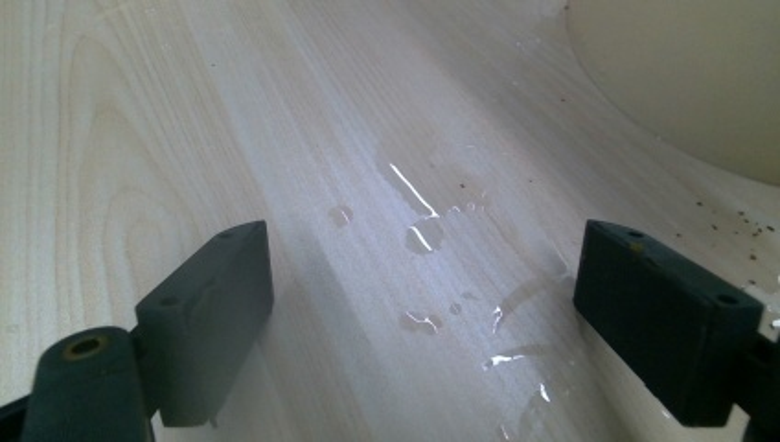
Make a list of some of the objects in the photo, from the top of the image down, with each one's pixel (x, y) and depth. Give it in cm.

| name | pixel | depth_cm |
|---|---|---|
| beige round container | [701, 76] | 11.2 |
| water droplet | [343, 216] | 11.6 |
| water droplet | [425, 236] | 11.2 |
| water droplet | [412, 321] | 10.1 |
| water droplet | [514, 354] | 9.7 |

